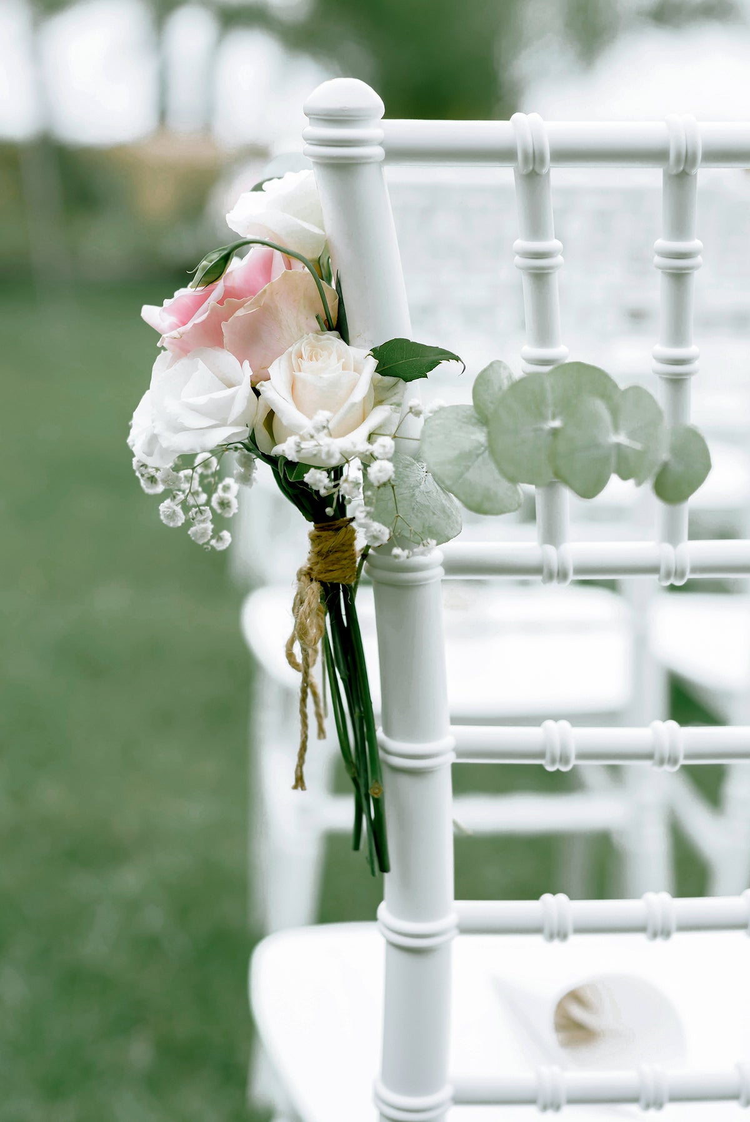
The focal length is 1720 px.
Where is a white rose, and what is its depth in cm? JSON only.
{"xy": [325, 393], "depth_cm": 72.3}
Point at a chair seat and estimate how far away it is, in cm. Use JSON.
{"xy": [494, 649], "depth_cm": 172.6}
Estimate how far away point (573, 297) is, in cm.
176.2
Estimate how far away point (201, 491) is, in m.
0.786
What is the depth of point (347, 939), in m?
1.098
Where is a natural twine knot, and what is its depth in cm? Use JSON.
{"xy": [314, 617], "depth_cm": 77.4}
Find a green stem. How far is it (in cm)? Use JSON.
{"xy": [369, 732], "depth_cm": 80.5}
